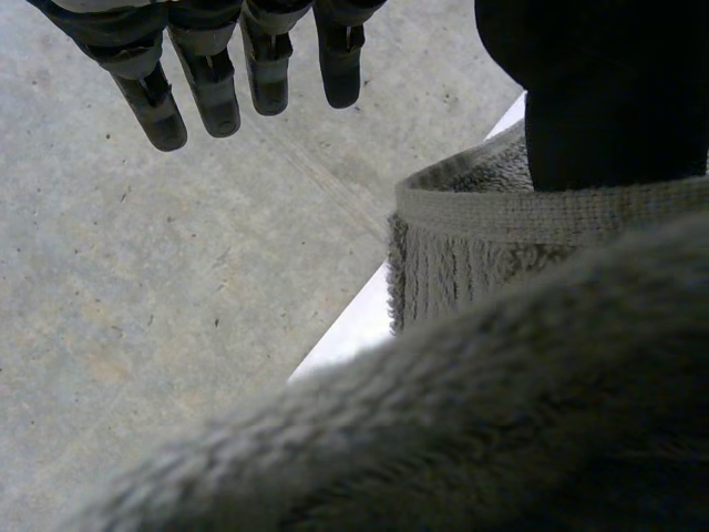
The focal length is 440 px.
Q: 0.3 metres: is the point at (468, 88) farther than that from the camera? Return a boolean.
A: True
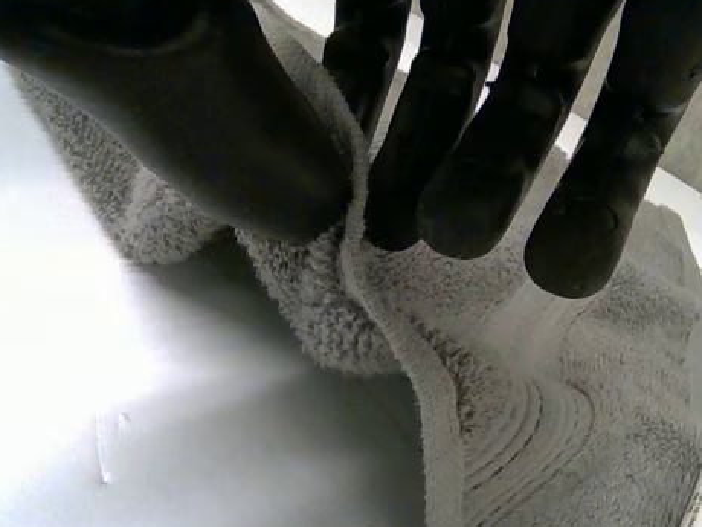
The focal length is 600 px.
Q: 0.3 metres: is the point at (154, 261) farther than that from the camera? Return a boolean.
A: False
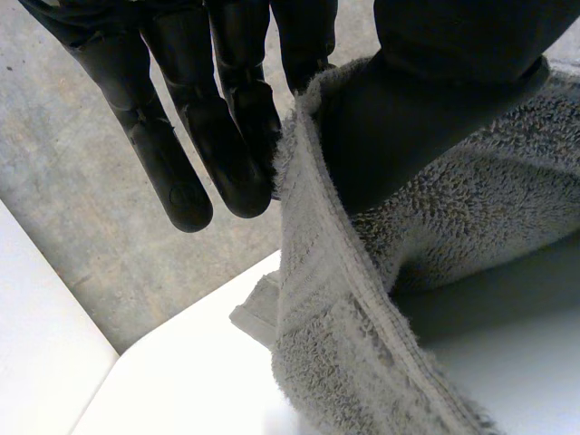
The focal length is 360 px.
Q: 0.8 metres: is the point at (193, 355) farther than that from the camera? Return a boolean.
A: False
